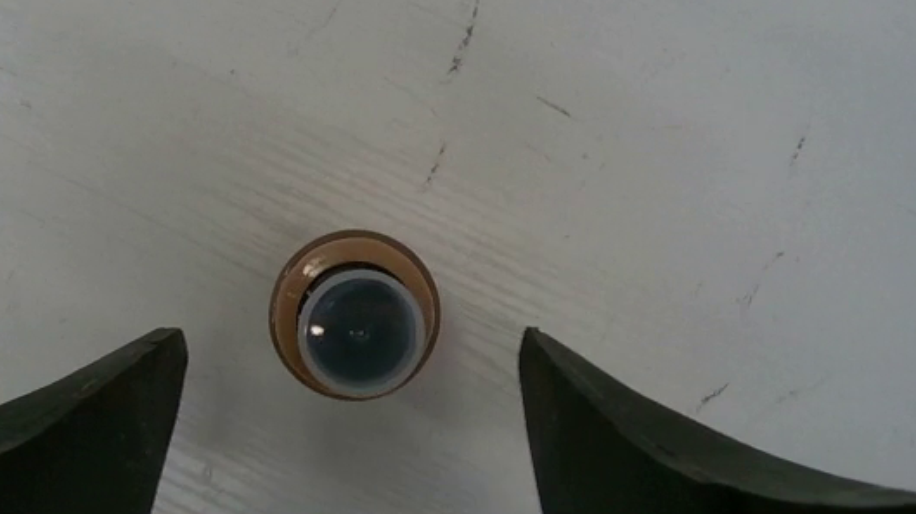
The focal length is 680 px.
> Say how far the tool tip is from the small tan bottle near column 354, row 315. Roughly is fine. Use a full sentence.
The distance separating the small tan bottle near column 354, row 315 from the fingertips is 4 centimeters.
